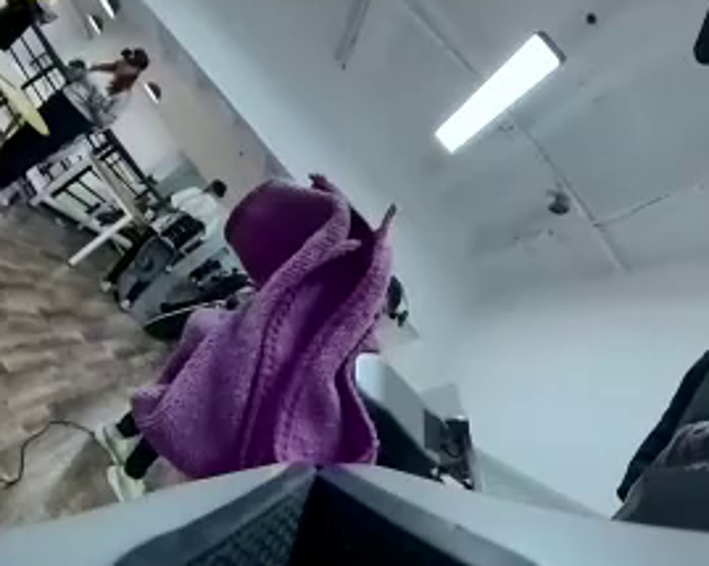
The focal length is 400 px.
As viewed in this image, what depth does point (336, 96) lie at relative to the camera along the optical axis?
382.6cm

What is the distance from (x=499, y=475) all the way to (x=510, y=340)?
1.12m

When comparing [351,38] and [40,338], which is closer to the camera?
[40,338]

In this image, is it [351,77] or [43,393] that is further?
[351,77]

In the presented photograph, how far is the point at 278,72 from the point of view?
12.094 ft

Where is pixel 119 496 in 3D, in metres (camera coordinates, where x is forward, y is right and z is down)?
(1.426, -0.980, 0.930)

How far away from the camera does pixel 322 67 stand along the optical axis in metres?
3.85

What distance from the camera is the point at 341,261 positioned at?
0.496 feet

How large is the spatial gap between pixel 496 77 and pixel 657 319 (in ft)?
5.10

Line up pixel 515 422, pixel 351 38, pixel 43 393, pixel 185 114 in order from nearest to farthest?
pixel 43 393, pixel 515 422, pixel 351 38, pixel 185 114

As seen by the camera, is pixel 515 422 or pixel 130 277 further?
pixel 130 277

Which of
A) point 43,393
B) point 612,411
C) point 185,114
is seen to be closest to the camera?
point 43,393

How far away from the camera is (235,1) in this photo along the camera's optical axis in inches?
143.49

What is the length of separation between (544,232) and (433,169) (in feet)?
4.02

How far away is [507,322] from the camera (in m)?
3.08

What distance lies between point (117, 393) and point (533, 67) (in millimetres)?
2885

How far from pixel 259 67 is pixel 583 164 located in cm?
307.6

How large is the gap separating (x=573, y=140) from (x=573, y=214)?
549 mm

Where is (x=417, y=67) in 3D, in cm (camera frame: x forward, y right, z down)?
(304.1, 54.6, -176.7)

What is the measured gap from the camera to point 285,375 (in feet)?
0.42

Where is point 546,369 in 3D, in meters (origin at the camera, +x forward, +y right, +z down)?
(2.278, 1.149, 0.518)

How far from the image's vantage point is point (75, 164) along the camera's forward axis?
3.08m

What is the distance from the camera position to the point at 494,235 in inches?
140.74
